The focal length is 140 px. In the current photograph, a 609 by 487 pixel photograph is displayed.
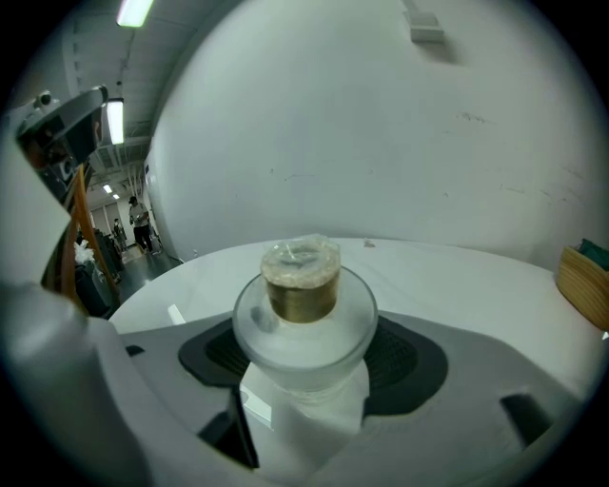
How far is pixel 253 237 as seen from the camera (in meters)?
0.670

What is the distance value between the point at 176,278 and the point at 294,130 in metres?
0.550

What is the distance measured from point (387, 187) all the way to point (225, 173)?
689 mm

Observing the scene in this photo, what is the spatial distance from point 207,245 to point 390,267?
48.55 inches

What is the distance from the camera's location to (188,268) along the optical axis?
338 millimetres

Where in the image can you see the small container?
(302, 285)

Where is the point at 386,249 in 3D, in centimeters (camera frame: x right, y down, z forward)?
(20.1, 2.0, 32.7)

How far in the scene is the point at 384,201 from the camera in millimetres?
337

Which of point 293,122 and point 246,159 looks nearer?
point 293,122

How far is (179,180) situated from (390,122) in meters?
1.506

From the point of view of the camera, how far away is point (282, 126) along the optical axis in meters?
0.391

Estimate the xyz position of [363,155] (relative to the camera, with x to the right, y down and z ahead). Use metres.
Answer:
(0.149, -0.219, 0.318)

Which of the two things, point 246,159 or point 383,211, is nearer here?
point 383,211

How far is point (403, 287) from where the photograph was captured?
9.14 inches

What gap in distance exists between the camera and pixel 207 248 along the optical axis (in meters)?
1.061

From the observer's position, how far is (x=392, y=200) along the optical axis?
325mm

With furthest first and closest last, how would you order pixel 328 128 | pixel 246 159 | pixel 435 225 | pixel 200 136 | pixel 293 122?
pixel 200 136
pixel 246 159
pixel 293 122
pixel 328 128
pixel 435 225

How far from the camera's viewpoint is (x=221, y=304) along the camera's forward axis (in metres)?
0.249
